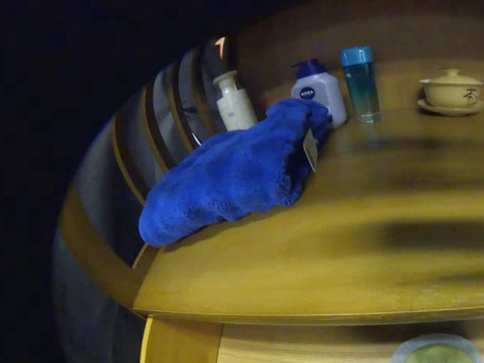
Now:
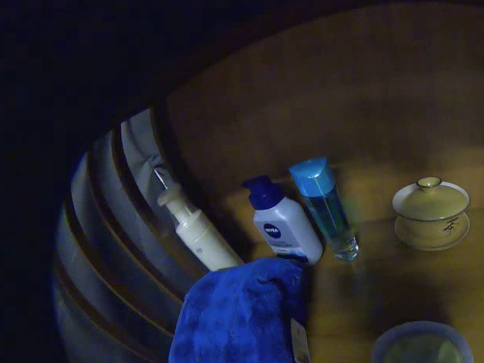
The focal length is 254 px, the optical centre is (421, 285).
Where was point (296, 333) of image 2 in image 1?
[309, 143]
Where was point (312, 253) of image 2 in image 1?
[337, 116]
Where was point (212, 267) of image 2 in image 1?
[234, 128]
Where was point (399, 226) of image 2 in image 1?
[422, 105]
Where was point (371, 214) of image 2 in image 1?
[396, 103]
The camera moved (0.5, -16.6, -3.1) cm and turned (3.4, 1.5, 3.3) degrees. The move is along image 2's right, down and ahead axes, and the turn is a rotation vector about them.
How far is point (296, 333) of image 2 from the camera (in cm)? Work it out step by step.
In image 1: (309, 143)
Lens distortion: too large to triangulate
Depth ≈ 19.6 cm
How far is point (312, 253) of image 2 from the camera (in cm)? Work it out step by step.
In image 1: (337, 116)
Lens distortion: too large to triangulate
Depth ≈ 26.8 cm
